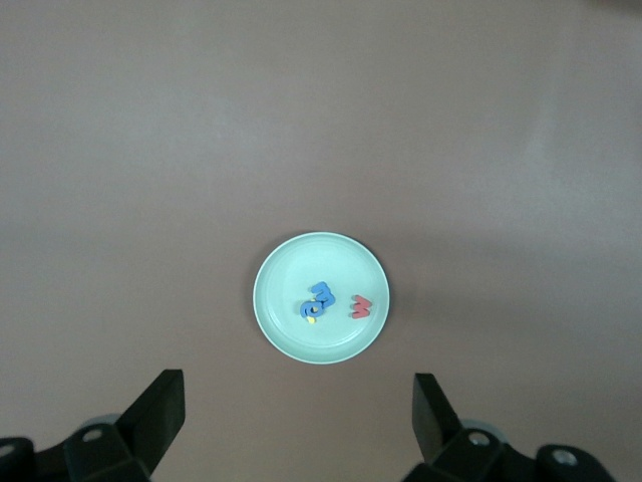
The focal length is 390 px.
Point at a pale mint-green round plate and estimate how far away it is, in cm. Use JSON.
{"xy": [315, 258], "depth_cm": 58.2}
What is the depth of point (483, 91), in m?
0.55
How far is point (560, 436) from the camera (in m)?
0.63
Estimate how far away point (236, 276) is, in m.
0.59
